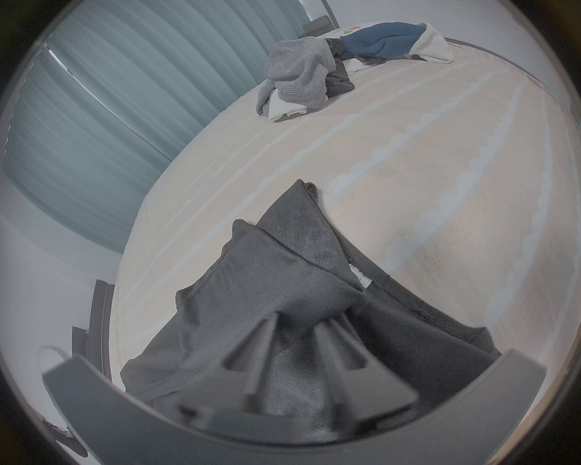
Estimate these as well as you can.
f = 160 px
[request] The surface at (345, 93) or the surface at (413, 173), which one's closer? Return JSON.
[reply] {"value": "surface at (413, 173)"}
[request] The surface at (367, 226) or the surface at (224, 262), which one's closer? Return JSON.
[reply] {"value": "surface at (367, 226)"}
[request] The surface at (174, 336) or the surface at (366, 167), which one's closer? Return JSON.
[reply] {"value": "surface at (366, 167)"}
